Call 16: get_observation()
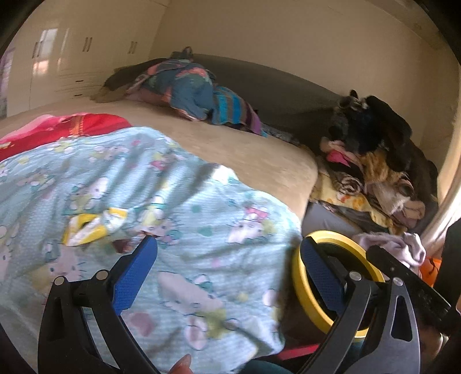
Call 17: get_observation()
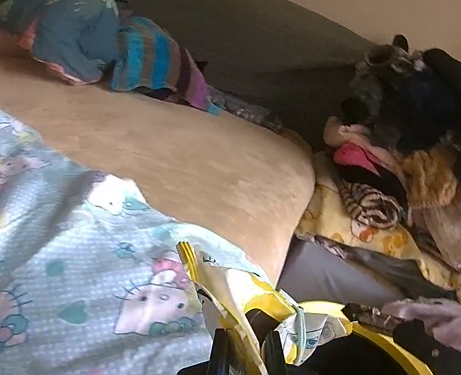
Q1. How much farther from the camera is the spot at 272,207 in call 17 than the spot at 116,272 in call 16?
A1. 0.600 meters

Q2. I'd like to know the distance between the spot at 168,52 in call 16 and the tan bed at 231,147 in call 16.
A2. Around 2.423 meters

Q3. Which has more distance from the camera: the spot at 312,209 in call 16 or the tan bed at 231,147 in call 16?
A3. The spot at 312,209 in call 16

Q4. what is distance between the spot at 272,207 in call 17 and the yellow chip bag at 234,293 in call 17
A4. Around 0.545 meters

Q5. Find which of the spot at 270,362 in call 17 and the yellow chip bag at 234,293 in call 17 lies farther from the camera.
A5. The yellow chip bag at 234,293 in call 17

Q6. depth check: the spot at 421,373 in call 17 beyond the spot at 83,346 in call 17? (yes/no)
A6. Yes

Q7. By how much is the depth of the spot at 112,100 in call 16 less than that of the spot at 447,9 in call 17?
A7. 0.304 meters

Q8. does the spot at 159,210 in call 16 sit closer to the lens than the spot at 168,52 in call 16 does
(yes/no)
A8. Yes

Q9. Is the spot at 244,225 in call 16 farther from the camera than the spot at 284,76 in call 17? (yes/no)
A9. No

